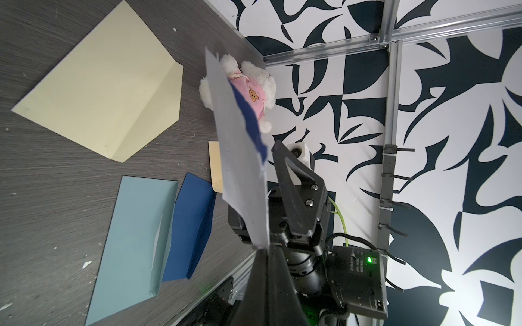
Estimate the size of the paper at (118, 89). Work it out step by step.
Physical size ≈ 22.2 cm
Edges: (69, 139), (163, 46)
Size in pixels = √((163 − 69)² + (139 − 46)²) = 132 px
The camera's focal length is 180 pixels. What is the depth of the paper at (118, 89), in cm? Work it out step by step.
Depth = focal length × physical size / size in pixels = 180 × 22.2 / 132 = 30.3 cm
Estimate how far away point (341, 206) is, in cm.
66.2
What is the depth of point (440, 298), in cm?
53.3
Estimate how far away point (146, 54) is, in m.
0.338
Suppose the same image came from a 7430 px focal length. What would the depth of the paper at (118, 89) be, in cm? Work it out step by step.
Depth = focal length × physical size / size in pixels = 7430 × 22.2 / 132 = 1249.6 cm
